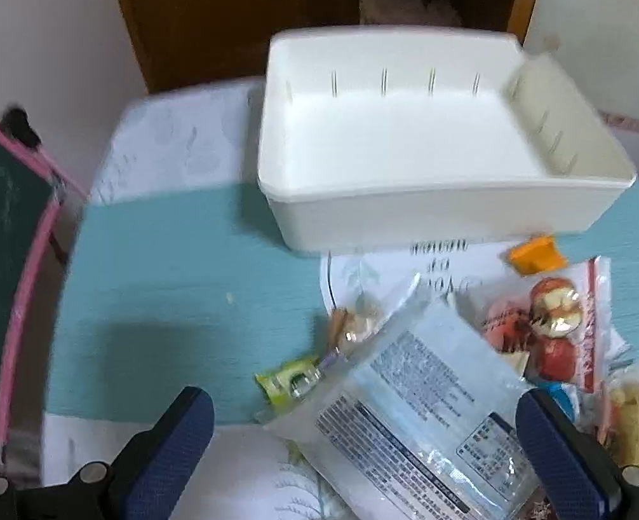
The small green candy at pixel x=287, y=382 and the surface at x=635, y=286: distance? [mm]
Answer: about 331 mm
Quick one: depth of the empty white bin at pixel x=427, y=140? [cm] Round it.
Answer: about 39 cm
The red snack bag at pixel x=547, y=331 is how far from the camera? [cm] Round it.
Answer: about 21 cm
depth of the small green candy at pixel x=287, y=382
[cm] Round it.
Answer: about 25 cm
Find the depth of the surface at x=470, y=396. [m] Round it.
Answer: about 0.18 m
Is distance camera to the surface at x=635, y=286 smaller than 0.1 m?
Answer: nope
